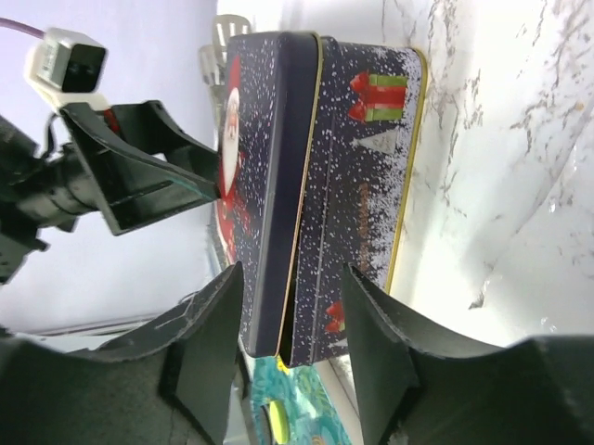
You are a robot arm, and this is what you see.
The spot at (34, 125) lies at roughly 62.8 centimeters from the camera.
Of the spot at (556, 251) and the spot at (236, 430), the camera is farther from the spot at (236, 430).
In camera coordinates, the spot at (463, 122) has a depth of 14.2 centimeters.
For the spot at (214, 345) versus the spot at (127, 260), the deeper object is the spot at (127, 260).
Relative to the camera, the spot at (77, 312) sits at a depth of 88.6 centimeters.
